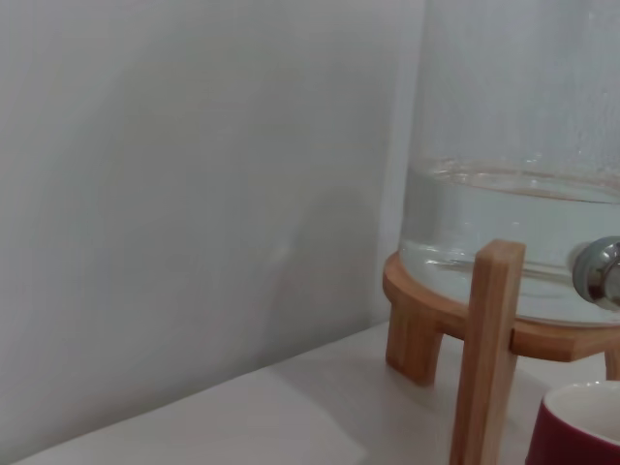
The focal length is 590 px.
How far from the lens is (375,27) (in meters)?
0.431

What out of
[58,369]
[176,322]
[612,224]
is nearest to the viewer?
[612,224]

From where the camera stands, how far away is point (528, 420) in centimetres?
37.5

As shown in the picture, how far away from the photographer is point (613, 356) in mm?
341

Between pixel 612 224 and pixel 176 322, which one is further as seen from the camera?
pixel 176 322

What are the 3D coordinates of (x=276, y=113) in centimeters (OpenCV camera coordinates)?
(-1.8, -8.0, 38.9)

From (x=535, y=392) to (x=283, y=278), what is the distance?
191mm

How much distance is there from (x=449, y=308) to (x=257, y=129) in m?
0.174

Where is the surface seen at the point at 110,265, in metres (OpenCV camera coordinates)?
(-0.109, 0.017, 0.336)

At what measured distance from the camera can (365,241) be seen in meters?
0.476

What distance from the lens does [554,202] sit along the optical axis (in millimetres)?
261

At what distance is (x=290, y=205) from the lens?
1.362 feet

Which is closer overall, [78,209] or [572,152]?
[572,152]

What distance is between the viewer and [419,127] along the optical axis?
1.027ft

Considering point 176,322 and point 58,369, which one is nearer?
point 58,369

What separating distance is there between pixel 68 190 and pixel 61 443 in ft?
0.469

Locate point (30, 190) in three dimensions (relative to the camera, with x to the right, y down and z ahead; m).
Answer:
(-0.137, -0.022, 0.298)

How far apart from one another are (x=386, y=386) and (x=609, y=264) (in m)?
0.193

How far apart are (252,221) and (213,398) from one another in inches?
4.60

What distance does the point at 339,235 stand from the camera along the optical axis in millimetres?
455

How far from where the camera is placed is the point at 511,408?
1.277 ft

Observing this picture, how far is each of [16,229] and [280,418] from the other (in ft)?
0.599

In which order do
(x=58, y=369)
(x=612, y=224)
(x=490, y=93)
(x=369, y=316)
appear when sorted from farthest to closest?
(x=369, y=316), (x=58, y=369), (x=490, y=93), (x=612, y=224)
